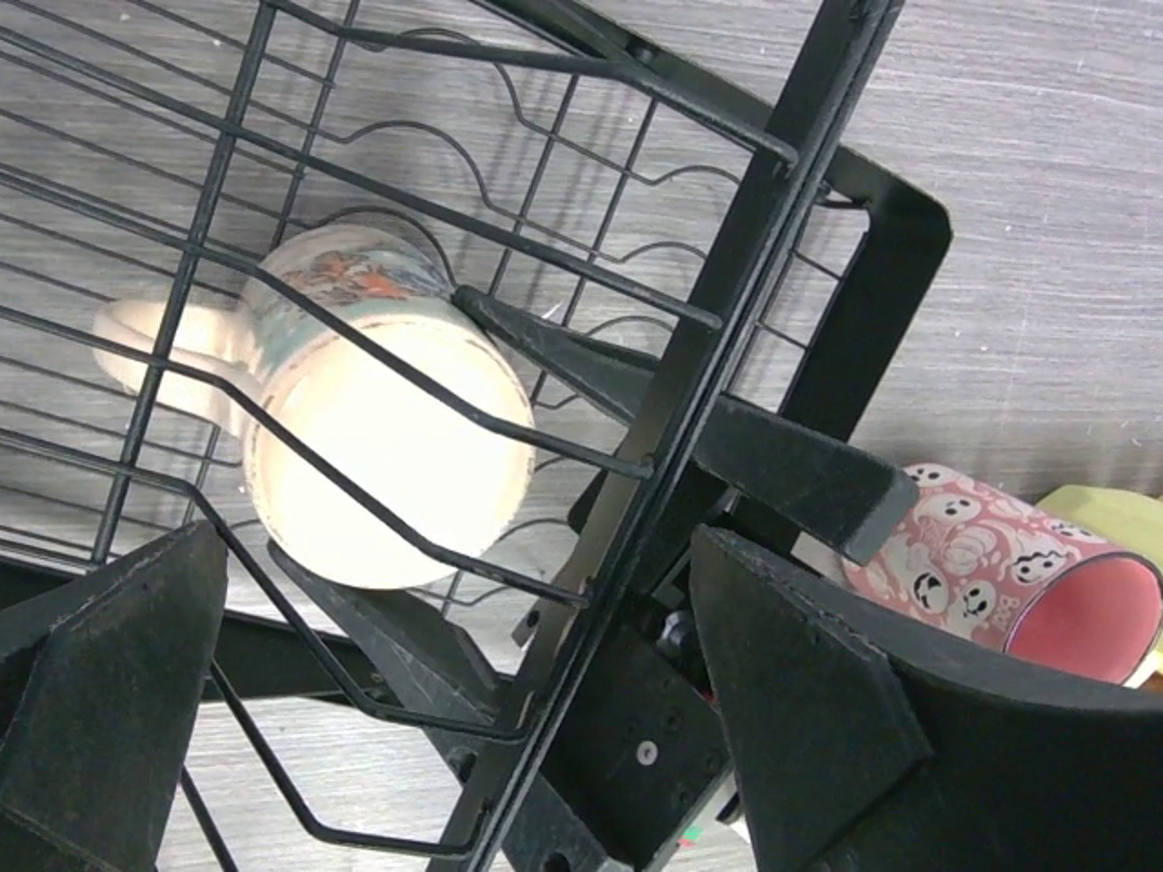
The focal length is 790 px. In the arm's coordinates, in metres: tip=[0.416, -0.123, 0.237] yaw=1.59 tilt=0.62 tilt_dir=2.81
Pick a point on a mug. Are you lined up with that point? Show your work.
Mug: at (446, 473)
Where the gripper would land if lowered straight down: (412, 458)
Offset right in the picture ≈ 0.008 m
Offset up in the picture ≈ -0.005 m
Picture right, in the arm's axes = (cos(yaw), sin(yaw)) = (cos(1.59), sin(1.59)) = (-0.019, 1.000)
Picture up, in the arm's axes = (-sin(yaw), cos(yaw)) = (-1.000, -0.019)
Move = offset right * picture right + offset up * picture up = 0.008 * (-0.019, 1.000) + (-0.005) * (-1.000, -0.019) = (0.005, 0.008) m
New position = tip + move = (0.416, -0.123) + (0.005, 0.008) = (0.421, -0.115) m
Distance to move = sqrt(0.005^2 + 0.008^2) = 0.009 m
Lined up (within 0.02 m)? 0.009 < 0.02, so yes
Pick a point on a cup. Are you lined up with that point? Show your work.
Cup: at (993, 571)
Where the gripper would land if lowered straight down: (412, 458)
Offset right in the picture ≈ 0.278 m
Offset up in the picture ≈ -0.097 m
Picture right, in the arm's axes = (cos(yaw), sin(yaw)) = (cos(1.59), sin(1.59)) = (-0.019, 1.000)
Picture up, in the arm's axes = (-sin(yaw), cos(yaw)) = (-1.000, -0.019)
Move = offset right * picture right + offset up * picture up = 0.278 * (-0.019, 1.000) + (-0.097) * (-1.000, -0.019) = (0.092, 0.280) m
New position = tip + move = (0.416, -0.123) + (0.092, 0.280) = (0.508, 0.157) m
Distance to move = sqrt(0.092^2 + 0.280^2) = 0.295 m
Lined up (within 0.02 m)? 0.295 >= 0.02, so no
